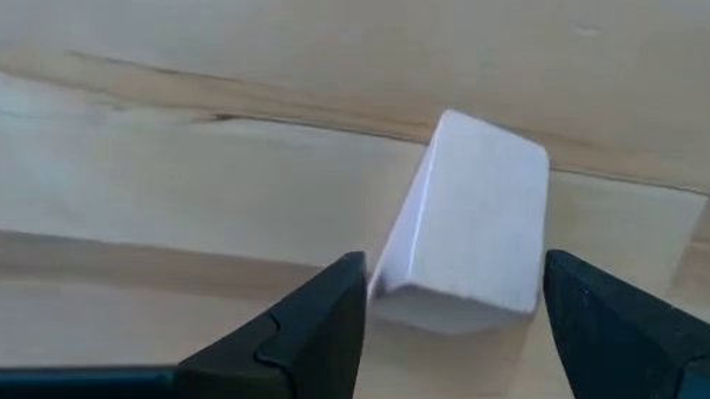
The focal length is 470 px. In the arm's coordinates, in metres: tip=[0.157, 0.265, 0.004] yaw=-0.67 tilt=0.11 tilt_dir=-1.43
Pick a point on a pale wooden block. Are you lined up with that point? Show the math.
Pale wooden block: at (468, 218)
Where the gripper would land: (459, 269)
Offset right in the image ≈ 0.000 m
Offset up in the image ≈ 0.016 m
Image right, in the arm's axes = (cos(yaw), sin(yaw)) = (cos(-0.67), sin(-0.67)) = (0.784, -0.621)
Image up, in the arm's axes = (-sin(yaw), cos(yaw)) = (0.621, 0.784)
Move = offset right * image right + offset up * image up = 0.000 * (0.784, -0.621) + 0.016 * (0.621, 0.784) = (0.010, 0.013) m
New position = tip + move = (0.157, 0.265) + (0.010, 0.013) = (0.167, 0.278) m
Length of the move = sqrt(0.010^2 + 0.013^2) = 0.016 m
Lined up (within 0.02 m)? 0.016 < 0.02, so yes
